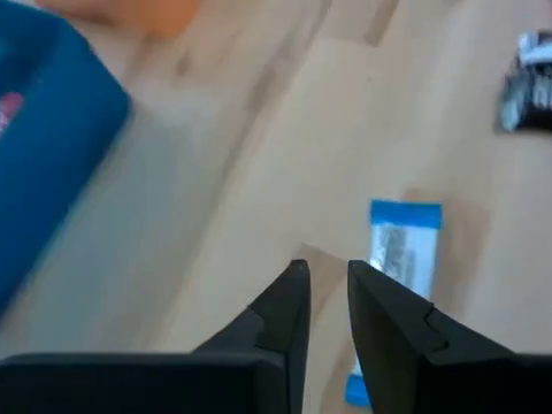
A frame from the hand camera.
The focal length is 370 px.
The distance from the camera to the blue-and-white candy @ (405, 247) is 17.2 cm.
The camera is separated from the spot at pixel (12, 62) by 31.4 cm.
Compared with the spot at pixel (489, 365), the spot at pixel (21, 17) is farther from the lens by 19.9 cm.
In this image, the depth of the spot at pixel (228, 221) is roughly 21.3 cm.
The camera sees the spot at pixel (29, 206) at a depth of 22.4 cm.
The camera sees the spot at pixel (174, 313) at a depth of 20.5 cm.
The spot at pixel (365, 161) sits 20.0 cm from the camera.
